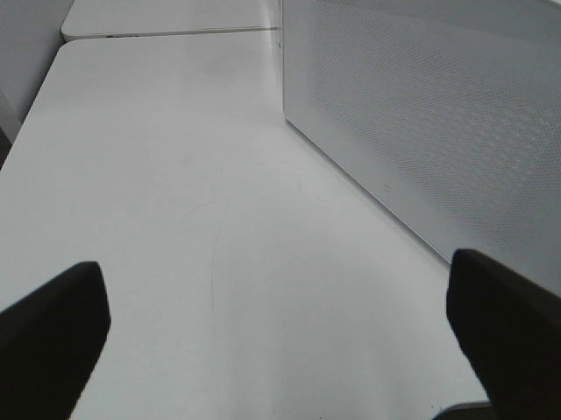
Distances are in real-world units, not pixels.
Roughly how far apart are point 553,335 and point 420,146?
293 millimetres

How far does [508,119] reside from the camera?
0.279 meters

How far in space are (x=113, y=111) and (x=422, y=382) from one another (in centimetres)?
47.3

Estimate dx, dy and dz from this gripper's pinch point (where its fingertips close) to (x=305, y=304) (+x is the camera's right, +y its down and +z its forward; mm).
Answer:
(24, 69, 262)

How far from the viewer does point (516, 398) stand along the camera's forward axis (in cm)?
9.4

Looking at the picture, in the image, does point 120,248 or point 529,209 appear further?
point 120,248

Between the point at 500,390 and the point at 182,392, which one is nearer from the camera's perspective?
the point at 500,390

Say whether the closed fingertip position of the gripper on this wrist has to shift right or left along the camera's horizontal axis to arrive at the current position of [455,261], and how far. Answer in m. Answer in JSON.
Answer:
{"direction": "right", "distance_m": 0.048}

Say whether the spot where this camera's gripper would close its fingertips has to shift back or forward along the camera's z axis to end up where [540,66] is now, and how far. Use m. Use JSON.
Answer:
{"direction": "forward", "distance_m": 0.126}

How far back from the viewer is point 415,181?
15.12 inches

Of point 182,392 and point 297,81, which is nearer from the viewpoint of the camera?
point 182,392

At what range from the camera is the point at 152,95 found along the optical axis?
1.929ft

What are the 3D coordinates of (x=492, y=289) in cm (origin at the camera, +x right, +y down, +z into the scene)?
(4.9, 2.3, 10.1)

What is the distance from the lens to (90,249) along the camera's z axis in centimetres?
42.8

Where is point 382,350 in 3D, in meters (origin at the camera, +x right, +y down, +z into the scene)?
(0.085, 0.131, 0.355)

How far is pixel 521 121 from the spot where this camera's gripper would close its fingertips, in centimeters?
22.7

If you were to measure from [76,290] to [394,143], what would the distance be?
325 mm

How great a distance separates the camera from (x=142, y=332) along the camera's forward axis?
371 millimetres

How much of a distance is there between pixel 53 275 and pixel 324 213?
0.881 feet

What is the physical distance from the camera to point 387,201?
43.8 centimetres

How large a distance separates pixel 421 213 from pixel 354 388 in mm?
163

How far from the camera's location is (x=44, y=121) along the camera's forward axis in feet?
1.833

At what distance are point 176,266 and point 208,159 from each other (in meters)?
0.143

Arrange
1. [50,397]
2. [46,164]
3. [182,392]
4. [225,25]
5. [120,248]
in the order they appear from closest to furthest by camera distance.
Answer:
[50,397] → [182,392] → [120,248] → [46,164] → [225,25]

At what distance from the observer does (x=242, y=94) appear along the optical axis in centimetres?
58.3

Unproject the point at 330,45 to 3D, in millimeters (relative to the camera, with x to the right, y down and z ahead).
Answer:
(48, -134, 402)

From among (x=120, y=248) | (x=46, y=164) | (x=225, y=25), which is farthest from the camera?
(x=225, y=25)
